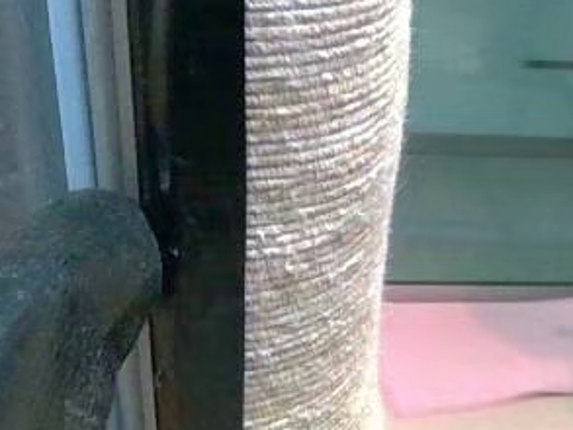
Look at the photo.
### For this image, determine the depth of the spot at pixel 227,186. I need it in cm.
9.0 cm

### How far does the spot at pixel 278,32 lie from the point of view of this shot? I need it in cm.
8.2 cm

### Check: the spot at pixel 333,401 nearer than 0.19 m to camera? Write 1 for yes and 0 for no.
1

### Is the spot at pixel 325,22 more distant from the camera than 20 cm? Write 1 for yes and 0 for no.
0

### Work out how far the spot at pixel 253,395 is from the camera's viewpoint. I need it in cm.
10.6 cm

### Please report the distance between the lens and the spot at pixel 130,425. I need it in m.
0.113 m

